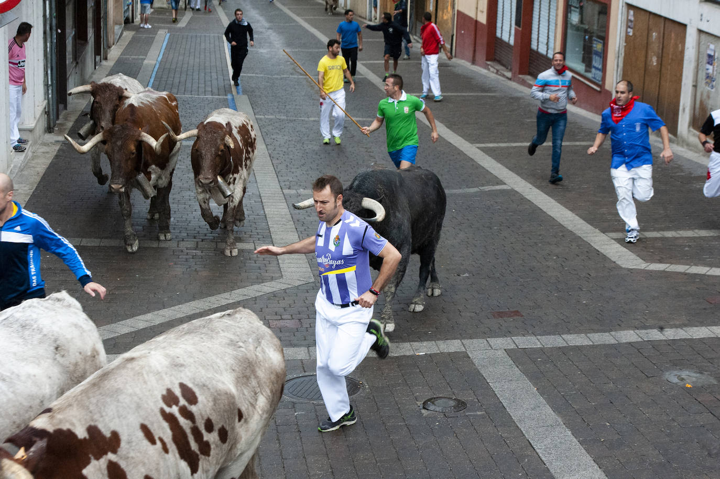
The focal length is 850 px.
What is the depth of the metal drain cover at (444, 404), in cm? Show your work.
Endpoints: (422, 402), (466, 407)
True span ≈ 38.6 cm
Apparent span = √((466 - 422)² + (407 - 402)²) = 44 px
Depth = focal length × true span / apparent span = 850 × 38.6 / 44 = 745.7 cm
